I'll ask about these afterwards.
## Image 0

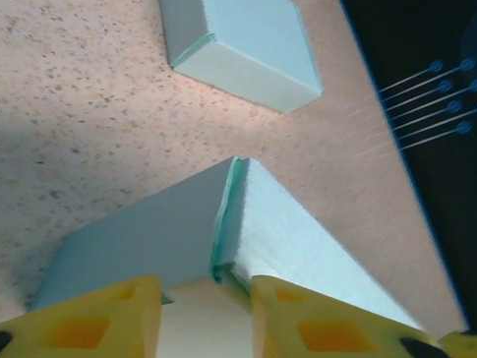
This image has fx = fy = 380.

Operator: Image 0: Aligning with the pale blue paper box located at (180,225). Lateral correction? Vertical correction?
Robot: Left 0.7 cm and up 0.5 cm
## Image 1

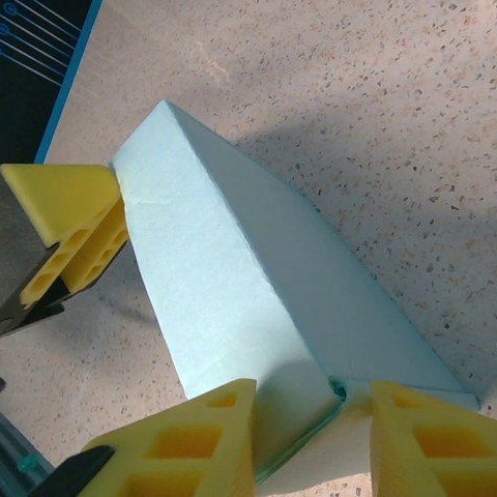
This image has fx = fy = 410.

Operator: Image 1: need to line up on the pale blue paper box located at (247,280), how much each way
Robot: Left 1.8 cm and up 1.8 cm
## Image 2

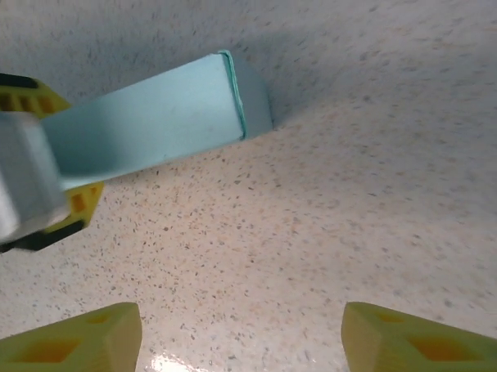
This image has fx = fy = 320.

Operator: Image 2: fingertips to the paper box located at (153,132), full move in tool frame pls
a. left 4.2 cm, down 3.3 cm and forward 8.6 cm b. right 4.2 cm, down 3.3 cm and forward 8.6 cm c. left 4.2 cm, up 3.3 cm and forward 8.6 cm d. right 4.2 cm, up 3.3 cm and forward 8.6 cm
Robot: c
